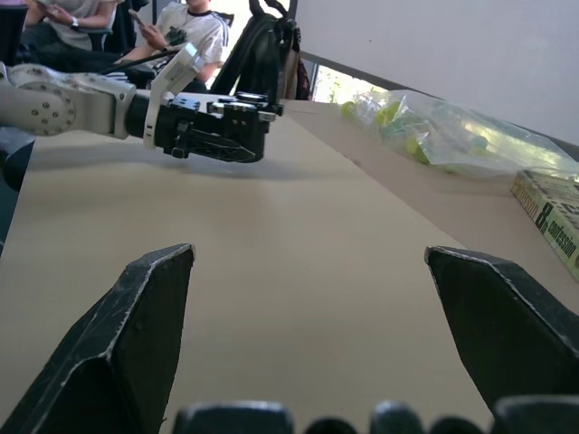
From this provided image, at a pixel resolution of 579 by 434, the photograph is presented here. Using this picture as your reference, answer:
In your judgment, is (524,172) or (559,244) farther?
(524,172)

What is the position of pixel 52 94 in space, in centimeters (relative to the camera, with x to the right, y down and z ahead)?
(-23.1, -11.9, 34.2)

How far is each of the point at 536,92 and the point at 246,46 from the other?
2.552 ft

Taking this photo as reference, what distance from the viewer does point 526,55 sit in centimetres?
63.1

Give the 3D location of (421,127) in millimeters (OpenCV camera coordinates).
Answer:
(213, -145, 570)

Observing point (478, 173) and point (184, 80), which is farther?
point (478, 173)

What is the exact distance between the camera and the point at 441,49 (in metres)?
0.799

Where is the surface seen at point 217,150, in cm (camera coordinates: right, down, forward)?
(-7.8, -7.2, 38.6)

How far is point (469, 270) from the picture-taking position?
0.082 metres

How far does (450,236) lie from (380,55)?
803mm

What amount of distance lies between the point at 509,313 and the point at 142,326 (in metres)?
0.071

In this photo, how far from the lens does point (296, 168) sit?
43.6cm

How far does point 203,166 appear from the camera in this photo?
1.308ft

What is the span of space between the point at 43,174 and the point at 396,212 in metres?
0.356

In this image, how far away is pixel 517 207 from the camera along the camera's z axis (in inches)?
17.59

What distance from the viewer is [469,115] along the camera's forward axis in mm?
590

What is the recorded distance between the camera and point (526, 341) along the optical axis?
6.5cm

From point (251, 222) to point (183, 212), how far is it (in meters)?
0.061

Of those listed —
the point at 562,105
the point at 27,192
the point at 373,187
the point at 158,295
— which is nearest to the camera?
the point at 158,295

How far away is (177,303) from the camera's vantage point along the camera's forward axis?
0.290 ft

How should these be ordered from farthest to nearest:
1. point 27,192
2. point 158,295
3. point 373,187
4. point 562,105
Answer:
point 562,105, point 373,187, point 27,192, point 158,295

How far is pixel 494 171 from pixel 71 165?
0.527m
